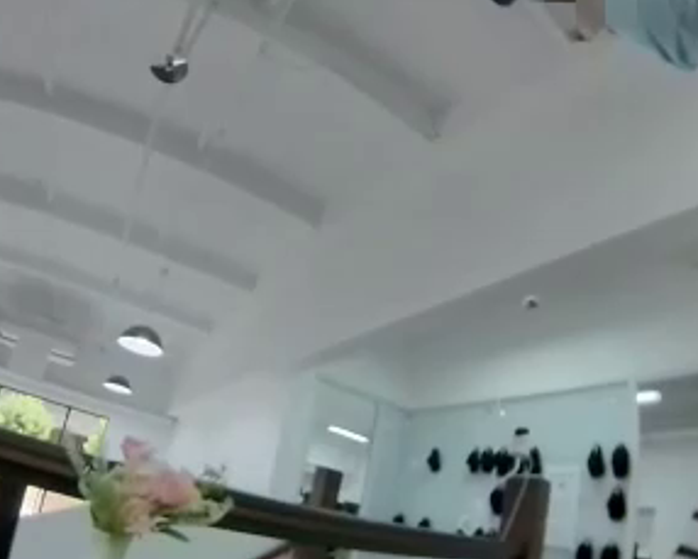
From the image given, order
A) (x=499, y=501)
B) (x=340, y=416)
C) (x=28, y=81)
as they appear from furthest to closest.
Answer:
(x=340, y=416) → (x=499, y=501) → (x=28, y=81)

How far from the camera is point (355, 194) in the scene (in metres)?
4.079

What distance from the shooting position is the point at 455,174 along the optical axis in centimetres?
303.3

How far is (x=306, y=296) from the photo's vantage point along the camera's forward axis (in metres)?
3.940

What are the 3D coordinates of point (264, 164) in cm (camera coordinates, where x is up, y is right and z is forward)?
(116.7, -78.0, 377.5)

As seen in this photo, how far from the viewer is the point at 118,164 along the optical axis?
3494 millimetres

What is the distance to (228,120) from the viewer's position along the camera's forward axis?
3336mm

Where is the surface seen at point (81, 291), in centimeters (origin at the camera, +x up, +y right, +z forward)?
(5.0, -385.1, 459.5)

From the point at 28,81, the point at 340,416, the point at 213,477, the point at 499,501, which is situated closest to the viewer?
the point at 213,477

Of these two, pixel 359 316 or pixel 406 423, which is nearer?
pixel 359 316

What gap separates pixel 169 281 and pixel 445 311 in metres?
3.751

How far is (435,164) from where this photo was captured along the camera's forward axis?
10.705 ft

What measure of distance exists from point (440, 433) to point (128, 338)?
391.0 cm

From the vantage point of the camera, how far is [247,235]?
443.1 centimetres

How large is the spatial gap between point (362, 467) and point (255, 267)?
2.944 metres

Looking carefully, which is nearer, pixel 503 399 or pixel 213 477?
pixel 213 477

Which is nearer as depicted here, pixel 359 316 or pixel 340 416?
pixel 359 316

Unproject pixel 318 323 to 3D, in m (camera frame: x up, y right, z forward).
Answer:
(-0.409, -0.279, 3.581)

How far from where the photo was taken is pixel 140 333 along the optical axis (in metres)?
3.665

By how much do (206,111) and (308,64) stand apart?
3.271 feet

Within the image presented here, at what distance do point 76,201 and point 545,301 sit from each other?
211.01 inches

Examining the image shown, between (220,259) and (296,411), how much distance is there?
2273 mm

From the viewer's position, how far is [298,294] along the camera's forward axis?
13.441 feet
